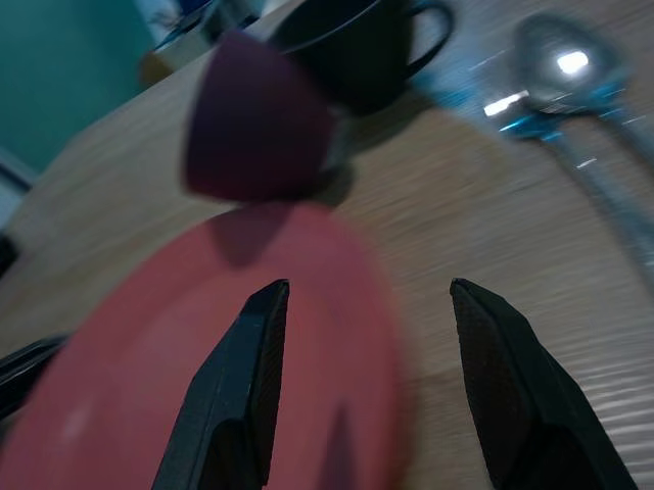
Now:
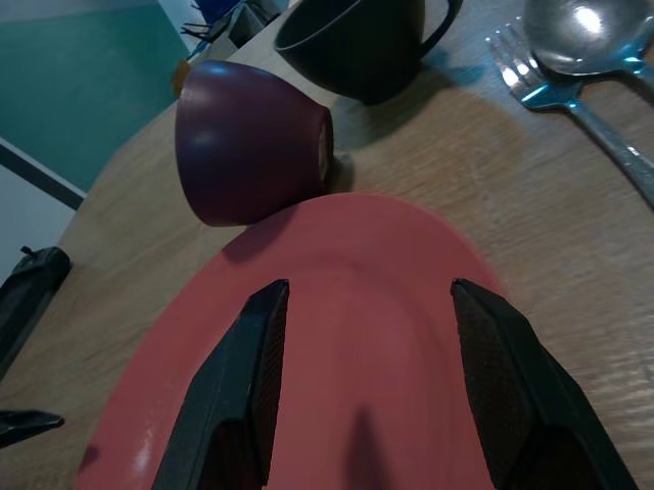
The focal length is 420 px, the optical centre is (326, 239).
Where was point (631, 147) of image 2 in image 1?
[601, 181]
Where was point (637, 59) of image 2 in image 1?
[607, 102]
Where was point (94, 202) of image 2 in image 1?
[47, 188]
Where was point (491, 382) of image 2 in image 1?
on the gripper
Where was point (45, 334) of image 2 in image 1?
out of view
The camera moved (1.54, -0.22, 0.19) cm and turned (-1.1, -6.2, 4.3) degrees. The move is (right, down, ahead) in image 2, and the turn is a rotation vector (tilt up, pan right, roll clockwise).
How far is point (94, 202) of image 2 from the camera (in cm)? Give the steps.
Same point in image 1: (47, 188)
Lens distortion: small
Corrected for the turn = (47, 188) rotated by (1.1, 6.2, -4.3) degrees = (105, 201)
Shift in x = 105 − 94 = 11 px
Pixels from centre = 105 − 326 = -221 px
Depth = (focal length × move right − pixels from centre × move ahead) ÷ shift = (420 × 1.54 − (-221) × 0.19) ÷ 11 = (646.8 − (-41.99)) ÷ 11 = 688.79 ÷ 11 = 62.6 cm
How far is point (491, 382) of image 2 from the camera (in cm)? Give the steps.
Same point in image 1: it moves with the camera, so can't triangulate
Depth ≈ 8.0 cm
